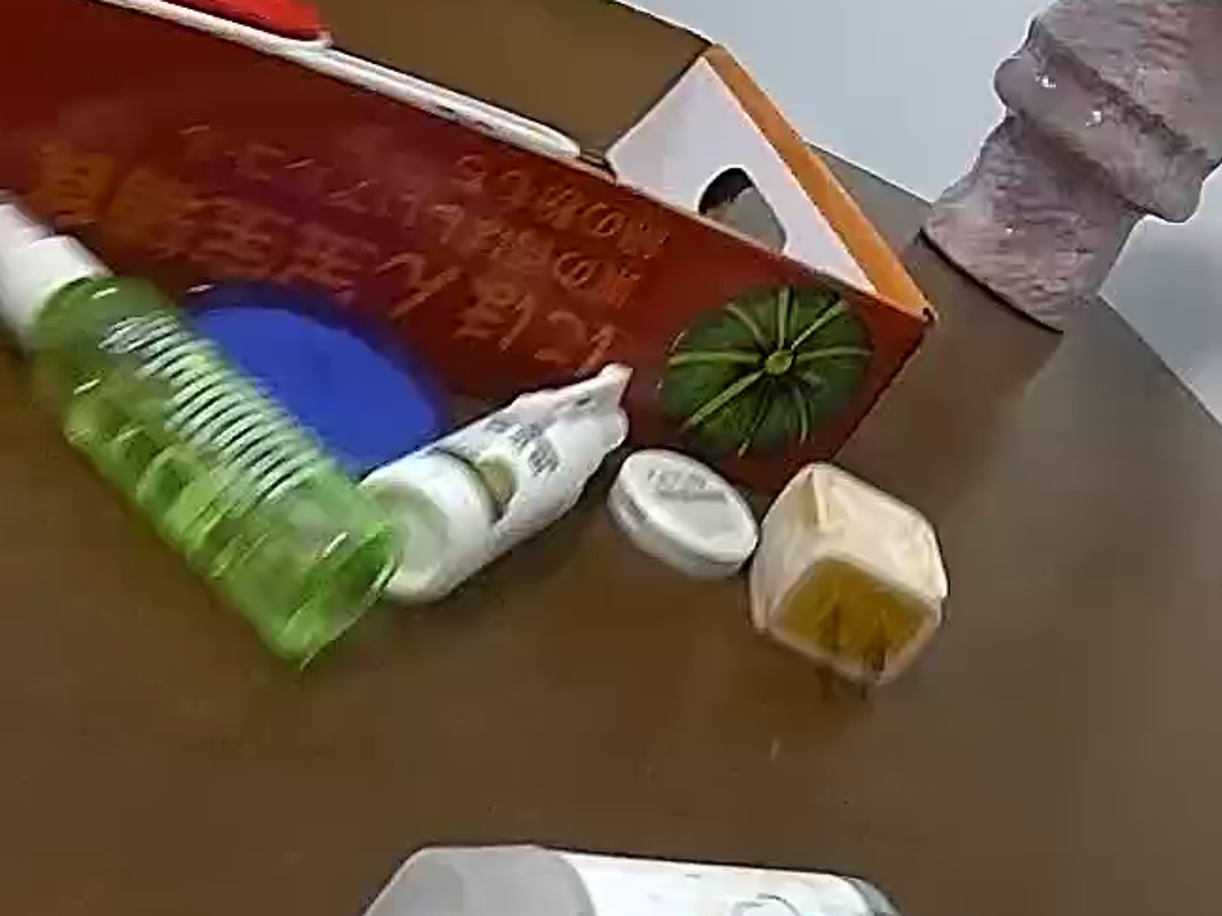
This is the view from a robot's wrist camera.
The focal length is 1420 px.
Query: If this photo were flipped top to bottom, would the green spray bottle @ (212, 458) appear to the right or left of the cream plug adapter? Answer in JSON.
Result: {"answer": "left"}
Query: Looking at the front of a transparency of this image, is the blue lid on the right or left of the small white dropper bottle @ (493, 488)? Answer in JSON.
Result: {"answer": "left"}
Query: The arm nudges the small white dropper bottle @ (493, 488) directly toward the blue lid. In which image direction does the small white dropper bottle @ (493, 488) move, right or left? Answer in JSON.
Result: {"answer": "left"}
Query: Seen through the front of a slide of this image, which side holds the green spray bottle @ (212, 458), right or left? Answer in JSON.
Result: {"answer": "left"}
